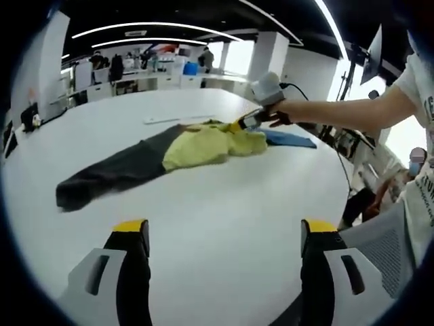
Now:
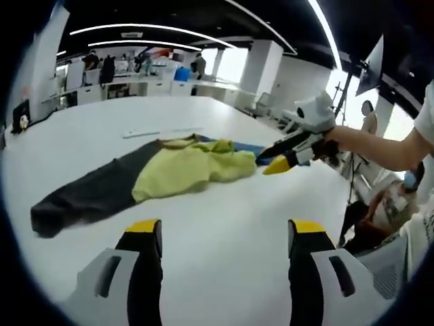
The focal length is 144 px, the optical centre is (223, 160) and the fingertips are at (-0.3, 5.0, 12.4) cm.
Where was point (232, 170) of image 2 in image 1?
[246, 147]
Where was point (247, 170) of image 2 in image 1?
[259, 147]
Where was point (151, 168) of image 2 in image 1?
[177, 145]
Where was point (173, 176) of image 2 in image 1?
[197, 150]
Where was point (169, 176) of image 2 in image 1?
[193, 151]
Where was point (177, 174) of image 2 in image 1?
[200, 149]
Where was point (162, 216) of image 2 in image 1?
[186, 186]
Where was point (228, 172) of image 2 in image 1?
[243, 149]
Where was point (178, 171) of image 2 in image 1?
[201, 147]
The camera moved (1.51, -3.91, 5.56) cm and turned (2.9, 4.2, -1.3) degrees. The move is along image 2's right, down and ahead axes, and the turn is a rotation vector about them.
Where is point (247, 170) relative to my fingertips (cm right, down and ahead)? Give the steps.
Same point in image 1: (259, 147)
Lens distortion: small
Without the rotation = (259, 147) rotated by (-2.9, -4.2, 1.3) degrees = (248, 155)
Disparity in y = 155 - 170 = -15 px
Pixels from centre = 155 - 160 = -5 px
Depth = (focal length · move down - pixels from centre · move ahead) / disparity = (144 · (-3.91) - (-5) · 5.56) / (-15) = (-563.04 - (-27.8)) / (-15) = -535.24 / (-15) = 35.7 cm
Right of the camera ≈ 5.9 cm
Down from the camera ≈ 2.3 cm
Offset = (right, down, depth) - fingertips = (5.9, 2.3, 35.7) - (-0.3, 5.0, 12.4) = (6.2, -2.7, 23.3) cm
Between the fingers? no
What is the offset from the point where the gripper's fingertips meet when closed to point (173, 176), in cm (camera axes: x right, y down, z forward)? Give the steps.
Same point in image 1: (197, 150)
Lens distortion: too large to triangulate
Depth ≈ 28.1 cm
Right of the camera ≈ -10.1 cm
Down from the camera ≈ 3.1 cm
Offset = (right, down, depth) - fingertips = (-10.1, 3.1, 28.1) - (-0.3, 5.0, 12.4) = (-9.8, -1.9, 15.7) cm
Between the fingers? no
